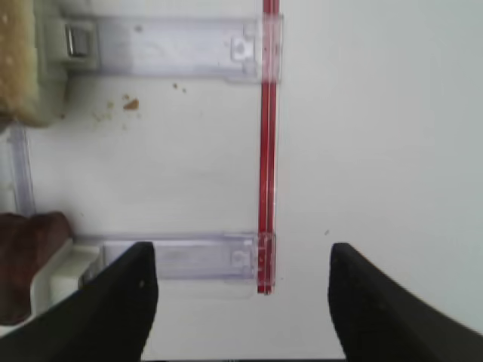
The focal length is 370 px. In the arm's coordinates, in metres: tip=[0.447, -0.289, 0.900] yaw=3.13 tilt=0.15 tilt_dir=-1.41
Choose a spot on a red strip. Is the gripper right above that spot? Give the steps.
Red strip: at (267, 151)
Going straight down, the gripper lands at: (246, 171)
Gap right in the image ≈ 0.014 m
Gap up in the image ≈ 0.014 m
Image right, in the arm's axes = (cos(yaw), sin(yaw)) = (cos(3.13), sin(3.13)) = (-1.000, 0.012)
Image up, in the arm's axes = (-sin(yaw), cos(yaw)) = (-0.012, -1.000)
Move = gap right × image right + gap up × image up = 0.014 × (-1.000, 0.012) + 0.014 × (-0.012, -1.000) = (-0.014, -0.014) m
New position = tip + move = (0.447, -0.289) + (-0.014, -0.014) = (0.433, -0.303) m
Length of the move = √((-0.014)² + (-0.014)²) = 0.01980 m
Lined up (within 0.02 m)? 0.01980 < 0.02, so yes
